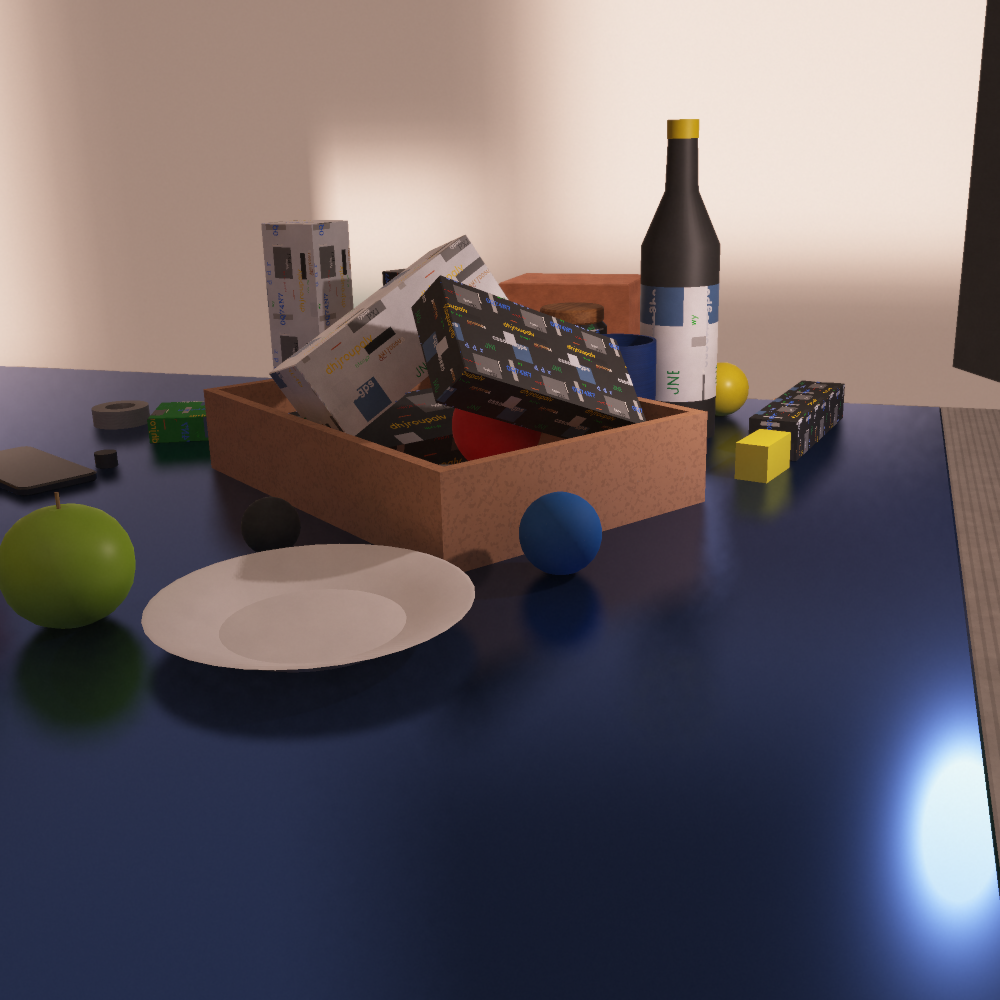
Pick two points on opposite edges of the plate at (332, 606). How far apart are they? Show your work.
Physical size ≈ 19.6 cm
Endpoints: (142, 625), (474, 592)
Size in the image = √((474 − 142)² + (625 − 592)²) = 334 px
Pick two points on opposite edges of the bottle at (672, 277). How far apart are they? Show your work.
Physical size ≈ 7.3 cm
Endpoints: (641, 277), (718, 279)
Size in the image = √((718 − 641)² + (279 − 277)²) = 77 px
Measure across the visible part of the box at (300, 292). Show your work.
Physical size ≈ 10.2 cm
Endpoints: (267, 295), (351, 288)
Size in the image = √((351 − 267)² + (295 − 288)²) = 84 px
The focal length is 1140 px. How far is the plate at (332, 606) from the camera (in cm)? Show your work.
Distance from the camera = focal length × physical size ÷ size in the image = 1140 × 19.6 ÷ 334 = 66.9 cm
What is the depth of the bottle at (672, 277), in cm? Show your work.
Distance from the camera = focal length × physical size ÷ size in the image = 1140 × 7.3 ÷ 77 = 108.1 cm
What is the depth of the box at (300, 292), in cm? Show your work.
Distance from the camera = focal length × physical size ÷ size in the image = 1140 × 10.2 ÷ 84 = 138.4 cm
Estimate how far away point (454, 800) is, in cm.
51.4
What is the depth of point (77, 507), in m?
0.706
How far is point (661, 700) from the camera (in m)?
0.602
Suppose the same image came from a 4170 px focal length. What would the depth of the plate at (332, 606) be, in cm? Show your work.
Distance from the camera = focal length × physical size ÷ size in the image = 4170 × 19.6 ÷ 334 = 244.7 cm
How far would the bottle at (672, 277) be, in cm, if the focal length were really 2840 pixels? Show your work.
Distance from the camera = focal length × physical size ÷ size in the image = 2840 × 7.3 ÷ 77 = 269.2 cm
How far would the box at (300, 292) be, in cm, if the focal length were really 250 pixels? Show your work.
Distance from the camera = focal length × physical size ÷ size in the image = 250 × 10.2 ÷ 84 = 30.4 cm
